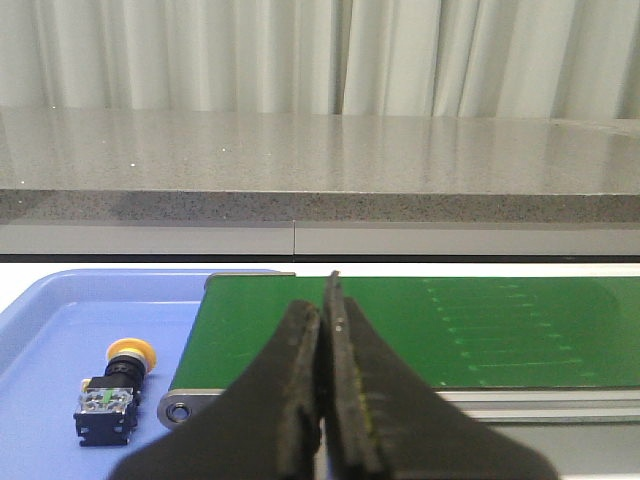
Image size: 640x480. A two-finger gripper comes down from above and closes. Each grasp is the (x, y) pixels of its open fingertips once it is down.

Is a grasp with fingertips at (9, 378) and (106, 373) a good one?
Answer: No

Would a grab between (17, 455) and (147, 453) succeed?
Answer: No

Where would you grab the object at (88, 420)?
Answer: [[71, 400], [159, 397]]

